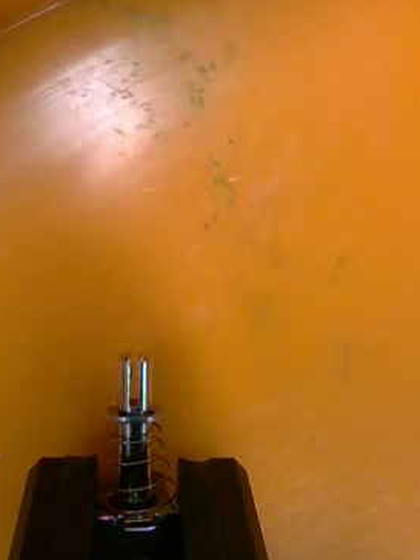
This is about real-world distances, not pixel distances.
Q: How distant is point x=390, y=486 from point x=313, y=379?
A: They're about 1.0 in apart.
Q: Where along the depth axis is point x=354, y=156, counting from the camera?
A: About 4.6 in from the camera.
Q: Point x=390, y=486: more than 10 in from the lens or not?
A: No
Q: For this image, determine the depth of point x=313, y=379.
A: Point x=313, y=379 sits about 4.7 in away.
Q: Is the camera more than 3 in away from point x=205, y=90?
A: Yes
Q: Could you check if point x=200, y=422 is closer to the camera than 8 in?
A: Yes
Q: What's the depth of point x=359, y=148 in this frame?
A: Depth: 4.6 in.
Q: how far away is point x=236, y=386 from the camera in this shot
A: 4.6 in, roughly.
